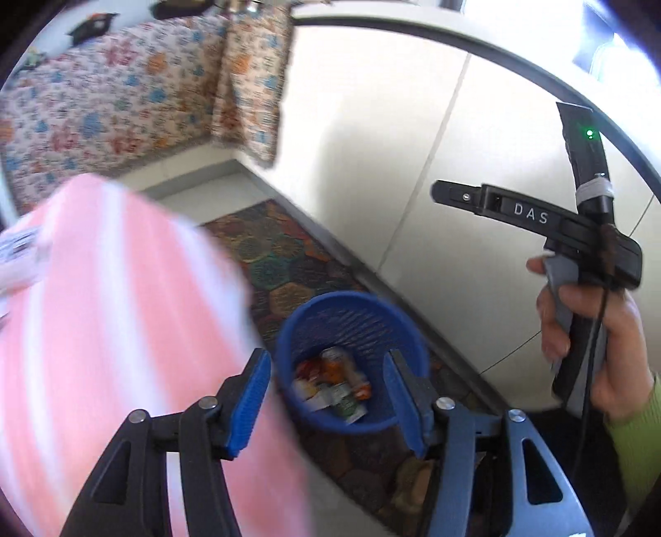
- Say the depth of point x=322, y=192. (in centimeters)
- approximately 72.4 centimeters
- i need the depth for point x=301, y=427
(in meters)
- approximately 0.516 meters
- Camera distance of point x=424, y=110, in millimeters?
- approximately 378 millimeters
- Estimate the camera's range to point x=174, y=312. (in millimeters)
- approximately 143 millimeters
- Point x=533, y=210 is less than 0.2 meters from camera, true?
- yes
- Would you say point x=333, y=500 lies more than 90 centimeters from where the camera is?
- no
